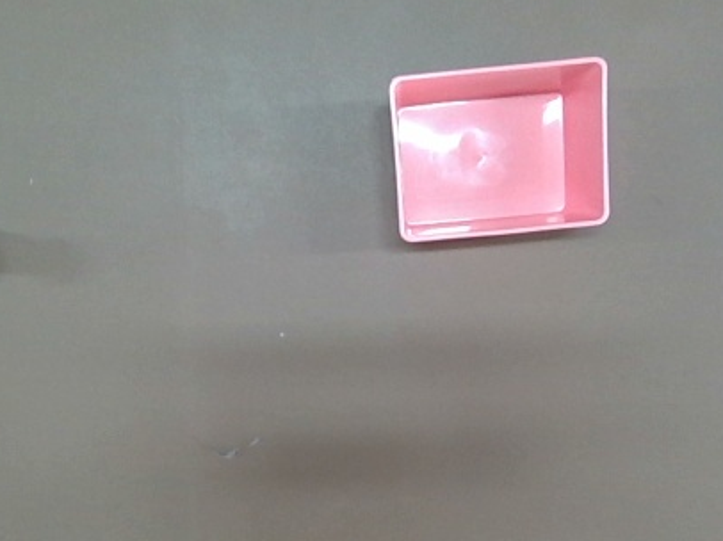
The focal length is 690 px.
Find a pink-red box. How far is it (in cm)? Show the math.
Position in the image: (499, 141)
Edges: (394, 159), (607, 141)
Apparent span = √((607 − 394)² + (159 − 141)²) = 214 px
Actual span ≈ 15.1 cm
Depth = focal length × actual span ÷ apparent span = 690 × 15.1 ÷ 214 = 48.7 cm
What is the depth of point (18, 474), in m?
0.590
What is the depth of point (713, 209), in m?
0.540
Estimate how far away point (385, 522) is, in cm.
59.7
